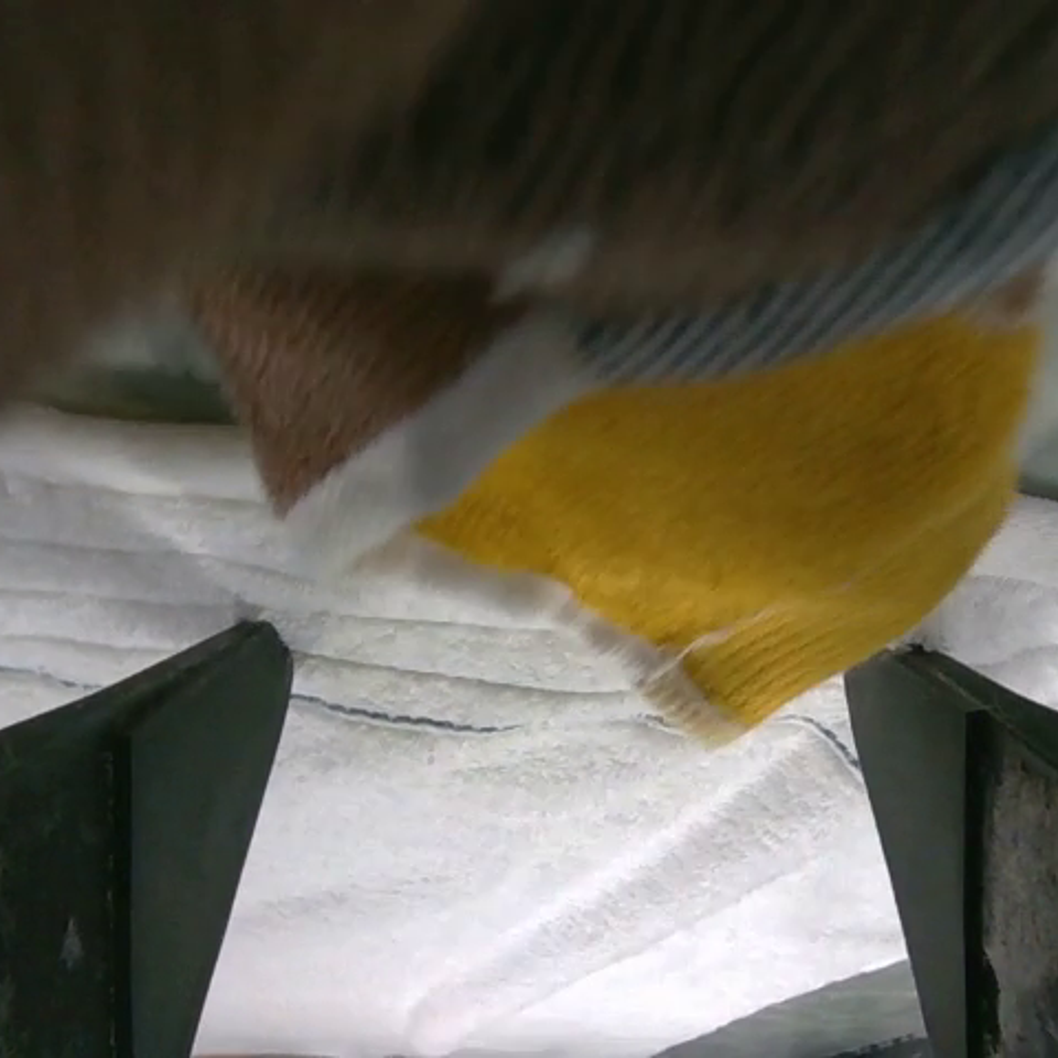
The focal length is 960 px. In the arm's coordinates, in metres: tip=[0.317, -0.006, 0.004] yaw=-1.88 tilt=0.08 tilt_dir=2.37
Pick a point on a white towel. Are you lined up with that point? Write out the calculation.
White towel: pixel (543, 882)
Where the gripper would land: (567, 638)
Offset right in the picture ≈ -0.011 m
Offset up in the picture ≈ -0.132 m
Picture right, in the arm's axes = (cos(yaw), sin(yaw)) = (cos(-1.88), sin(-1.88)) = (-0.304, -0.953)
Picture up, in the arm's axes = (-sin(yaw), cos(yaw)) = (0.953, -0.304)
Move = offset right · picture right + offset up · picture up = -0.011 · (-0.304, -0.953) + (-0.132) · (0.953, -0.304) = (-0.122, 0.051) m
Target = tip + move = (0.317, -0.006) + (-0.122, 0.051) = (0.195, 0.045) m
Distance to move = √((-0.122)² + 0.051²) = 0.132 m
Lined up (within 0.02 m)? 0.132 ≥ 0.02, so no
